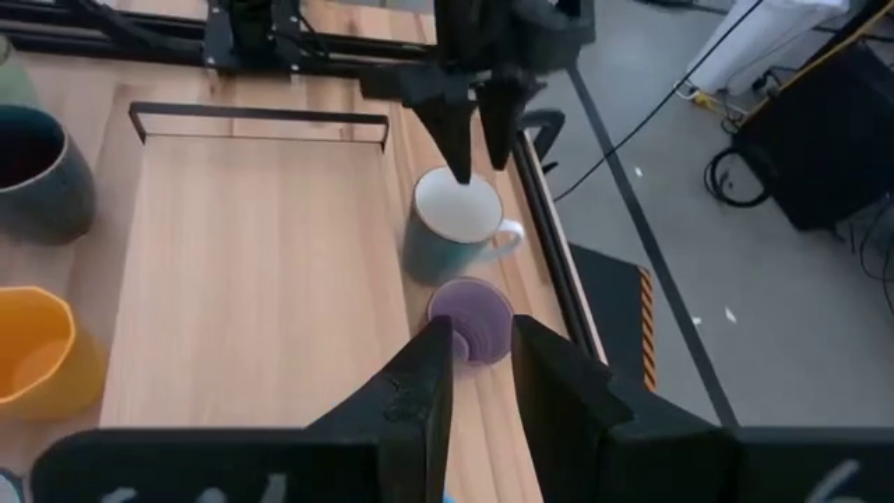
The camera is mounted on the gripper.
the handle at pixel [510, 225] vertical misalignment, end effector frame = down: 0.087 meters
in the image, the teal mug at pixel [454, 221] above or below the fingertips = above
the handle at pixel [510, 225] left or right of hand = right
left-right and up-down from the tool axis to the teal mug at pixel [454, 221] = left: 0.001 meters, down: 0.074 meters
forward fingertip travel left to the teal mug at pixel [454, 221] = 0.339 meters
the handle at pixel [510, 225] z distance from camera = 0.485 meters
